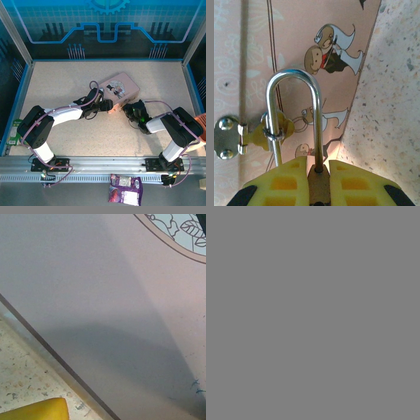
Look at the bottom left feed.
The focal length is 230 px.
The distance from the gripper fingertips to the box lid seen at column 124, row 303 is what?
approx. 4 centimeters

